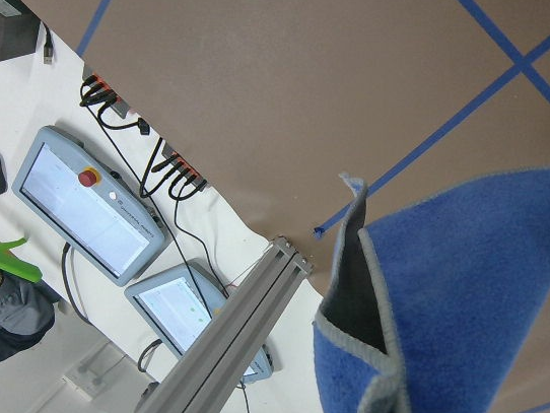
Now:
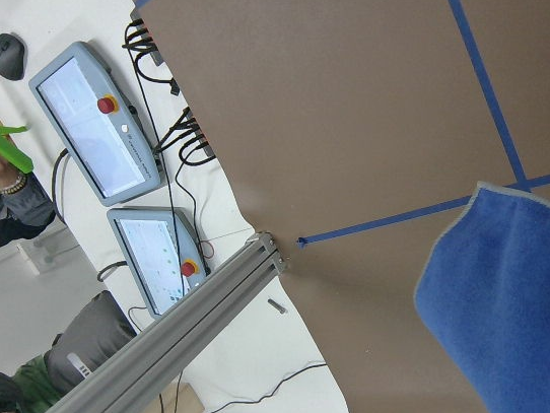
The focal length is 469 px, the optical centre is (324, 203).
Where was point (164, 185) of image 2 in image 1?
[170, 240]
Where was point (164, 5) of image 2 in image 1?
[104, 41]
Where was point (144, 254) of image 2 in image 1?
[174, 322]
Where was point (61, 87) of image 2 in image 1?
[42, 180]
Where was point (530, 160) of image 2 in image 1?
[518, 33]
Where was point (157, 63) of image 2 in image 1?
[121, 114]
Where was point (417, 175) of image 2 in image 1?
[408, 103]
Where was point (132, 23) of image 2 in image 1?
[85, 83]
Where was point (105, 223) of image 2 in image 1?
[126, 305]
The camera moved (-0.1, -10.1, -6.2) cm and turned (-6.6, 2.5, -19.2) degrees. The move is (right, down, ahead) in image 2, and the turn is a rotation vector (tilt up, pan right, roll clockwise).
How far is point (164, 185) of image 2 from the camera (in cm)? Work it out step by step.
In image 1: (170, 240)
Lens distortion: small
Without the rotation = (170, 240) rotated by (6.6, -2.5, 19.2) degrees = (152, 130)
Shift in y = 130 - 185 = -55 px
Pixels from centre = 130 - 203 = -73 px
Depth = (focal length × move down - pixels from centre × move ahead) / shift = (469 × (-10.1) - (-73) × (-6.2)) / (-55) = (-4736.9 - 452.6) / (-55) = -5189.5 / (-55) = 94.4 cm
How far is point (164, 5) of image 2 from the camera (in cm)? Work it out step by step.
In image 1: (104, 41)
Lens distortion: small
Without the rotation = (104, 41) rotated by (6.6, -2.5, 19.2) degrees = (146, -99)
Shift in y = -99 - 5 = -104 px
Pixels from centre = -99 - 203 = -302 px
Depth = (focal length × move down - pixels from centre × move ahead) / shift = (469 × (-10.1) - (-302) × (-6.2)) / (-104) = (-4736.9 - 1872.4) / (-104) = -6609.3 / (-104) = 63.6 cm
